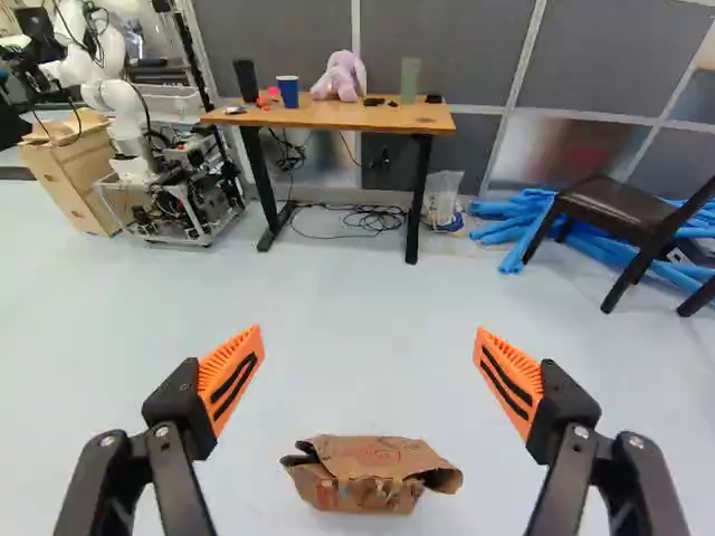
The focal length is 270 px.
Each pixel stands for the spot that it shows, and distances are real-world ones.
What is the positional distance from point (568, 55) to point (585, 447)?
199.2 centimetres

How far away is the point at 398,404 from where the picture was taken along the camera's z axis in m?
0.910

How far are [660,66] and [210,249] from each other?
101.35 inches

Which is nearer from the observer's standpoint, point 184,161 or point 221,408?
point 221,408

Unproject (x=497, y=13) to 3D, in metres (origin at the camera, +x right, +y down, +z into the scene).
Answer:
(0.638, -1.289, 1.261)

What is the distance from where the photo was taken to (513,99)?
1.477 meters

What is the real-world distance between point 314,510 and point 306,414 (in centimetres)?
25.2

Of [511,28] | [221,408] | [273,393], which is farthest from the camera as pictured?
[511,28]

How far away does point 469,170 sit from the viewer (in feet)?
5.800

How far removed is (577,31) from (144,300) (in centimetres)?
244.6

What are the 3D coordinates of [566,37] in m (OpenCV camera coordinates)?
(1.003, -1.208, 1.286)

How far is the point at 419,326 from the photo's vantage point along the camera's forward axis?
112.5 cm

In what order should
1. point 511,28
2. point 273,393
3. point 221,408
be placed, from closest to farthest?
point 221,408 < point 273,393 < point 511,28

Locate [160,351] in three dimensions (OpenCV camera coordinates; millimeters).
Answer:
(-805, 284, 1034)

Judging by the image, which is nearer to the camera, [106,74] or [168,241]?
[106,74]

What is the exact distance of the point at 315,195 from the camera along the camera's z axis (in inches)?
76.31

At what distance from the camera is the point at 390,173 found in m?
1.813

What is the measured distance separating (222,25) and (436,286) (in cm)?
177.3

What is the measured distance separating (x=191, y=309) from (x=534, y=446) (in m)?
1.369

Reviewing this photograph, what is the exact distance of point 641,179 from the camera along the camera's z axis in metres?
1.631

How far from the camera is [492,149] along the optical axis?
5.460 ft

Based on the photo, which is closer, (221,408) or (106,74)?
(221,408)

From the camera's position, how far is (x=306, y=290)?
1263mm
